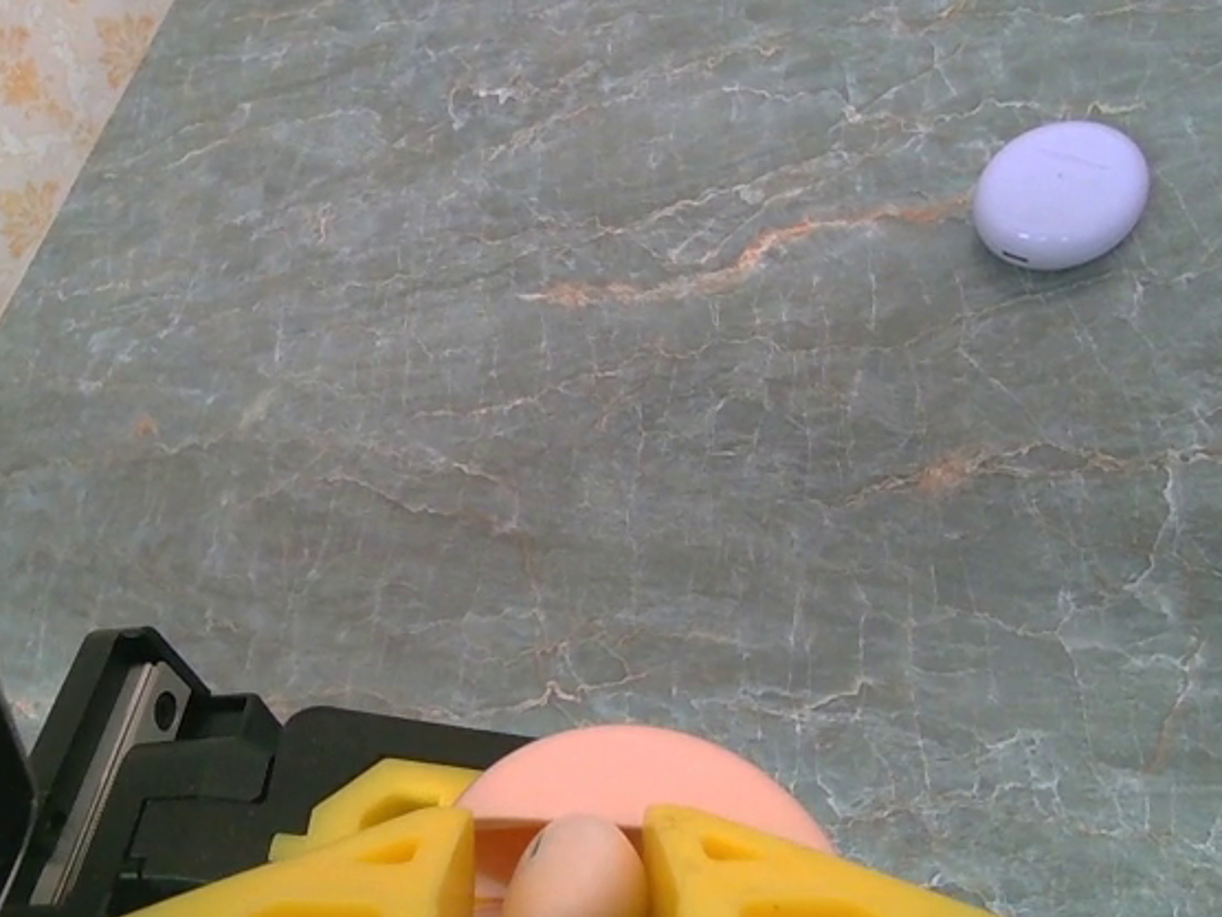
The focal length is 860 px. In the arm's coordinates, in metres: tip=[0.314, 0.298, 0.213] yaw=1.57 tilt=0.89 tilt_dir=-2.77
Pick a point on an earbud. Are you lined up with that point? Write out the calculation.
Earbud: at (579, 891)
Spot straight below the gripper: (559, 843)
Offset right in the picture ≈ 0.006 m
Offset up in the picture ≈ -0.004 m
Picture right, in the arm's axes = (cos(yaw), sin(yaw)) = (cos(1.57), sin(1.57)) = (0.001, 1.000)
Picture up, in the arm's axes = (-sin(yaw), cos(yaw)) = (-1.000, 0.001)
Move = offset right × picture right + offset up × picture up = 0.006 × (0.001, 1.000) + (-0.004) × (-1.000, 0.001) = (0.004, 0.006) m
Target = tip + move = (0.314, 0.298) + (0.004, 0.006) = (0.318, 0.304) m
Length of the move = √(0.004² + 0.006²) = 0.007 m
Lined up (within 0.02 m)? 0.007 < 0.02, so yes
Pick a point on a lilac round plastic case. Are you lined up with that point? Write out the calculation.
Lilac round plastic case: at (1062, 192)
Spot straight below the gripper: (559, 843)
Offset right in the picture ≈ 0.098 m
Offset up in the picture ≈ 0.191 m
Picture right, in the arm's axes = (cos(yaw), sin(yaw)) = (cos(1.57), sin(1.57)) = (0.001, 1.000)
Picture up, in the arm's axes = (-sin(yaw), cos(yaw)) = (-1.000, 0.001)
Move = offset right × picture right + offset up × picture up = 0.098 × (0.001, 1.000) + 0.191 × (-1.000, 0.001) = (-0.191, 0.098) m
Target = tip + move = (0.314, 0.298) + (-0.191, 0.098) = (0.123, 0.396) m
Length of the move = √((-0.191)² + 0.098²) = 0.215 m
Lined up (within 0.02 m)? 0.215 ≥ 0.02, so no
